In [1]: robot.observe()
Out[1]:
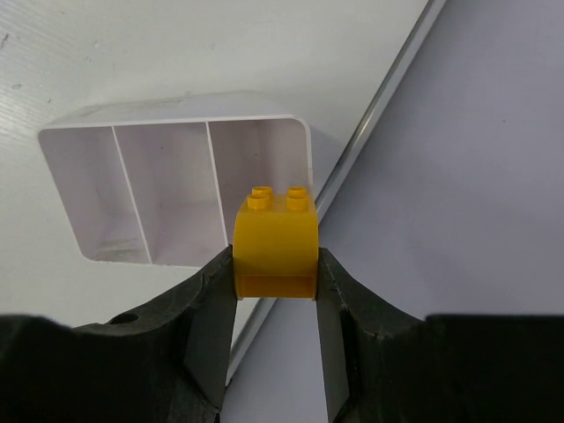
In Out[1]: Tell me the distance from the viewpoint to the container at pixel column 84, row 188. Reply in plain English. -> From the lens, the container at pixel column 84, row 188 is about 24.9 centimetres away.
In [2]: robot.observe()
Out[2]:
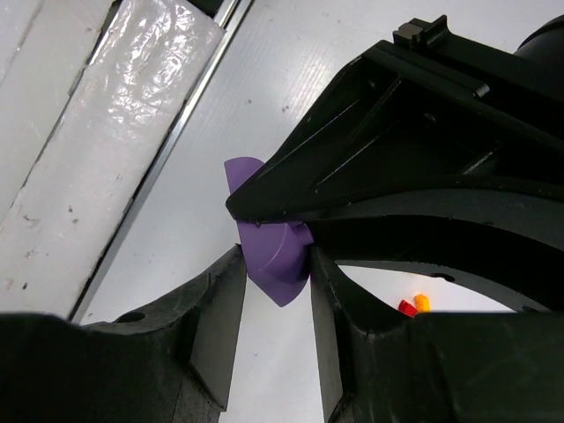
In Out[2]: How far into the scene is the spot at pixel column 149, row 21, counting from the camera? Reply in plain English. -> The range from the camera to the spot at pixel column 149, row 21 is 33.5 centimetres.
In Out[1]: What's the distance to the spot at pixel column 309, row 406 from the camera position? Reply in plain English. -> The range from the camera to the spot at pixel column 309, row 406 is 31.3 centimetres.
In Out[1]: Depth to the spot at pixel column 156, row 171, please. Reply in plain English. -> The distance between the lens and the spot at pixel column 156, row 171 is 29.1 centimetres.
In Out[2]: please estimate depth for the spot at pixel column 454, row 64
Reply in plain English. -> The spot at pixel column 454, row 64 has a depth from the camera of 11.7 centimetres.
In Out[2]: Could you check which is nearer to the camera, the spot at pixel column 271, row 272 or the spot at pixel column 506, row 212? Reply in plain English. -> When the spot at pixel column 271, row 272 and the spot at pixel column 506, row 212 are compared by distance to the camera, the closer is the spot at pixel column 506, row 212.
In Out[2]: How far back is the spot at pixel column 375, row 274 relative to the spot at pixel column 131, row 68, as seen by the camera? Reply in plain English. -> The camera's distance to the spot at pixel column 375, row 274 is greater than its distance to the spot at pixel column 131, row 68 by 11.3 centimetres.
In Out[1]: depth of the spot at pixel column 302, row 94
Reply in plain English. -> The depth at the spot at pixel column 302, row 94 is 29.7 centimetres.
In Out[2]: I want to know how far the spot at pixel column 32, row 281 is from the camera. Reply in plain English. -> Relative to the camera, the spot at pixel column 32, row 281 sits at a depth of 33.7 centimetres.
